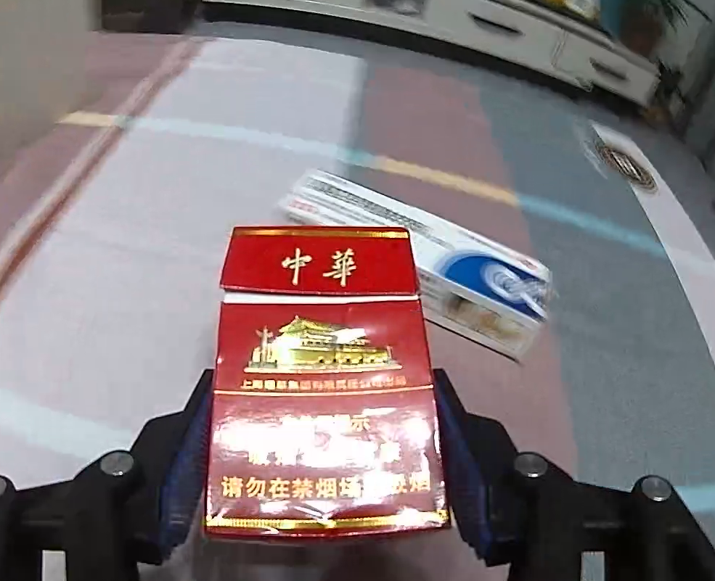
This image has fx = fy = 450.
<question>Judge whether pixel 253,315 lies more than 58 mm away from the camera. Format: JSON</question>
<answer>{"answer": true}</answer>
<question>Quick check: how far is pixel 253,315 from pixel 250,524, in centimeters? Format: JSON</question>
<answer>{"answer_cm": 5.3}</answer>
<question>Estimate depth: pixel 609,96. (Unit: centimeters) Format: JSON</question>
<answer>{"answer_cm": 177.9}</answer>
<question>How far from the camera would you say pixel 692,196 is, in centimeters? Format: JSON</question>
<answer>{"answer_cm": 151.4}</answer>
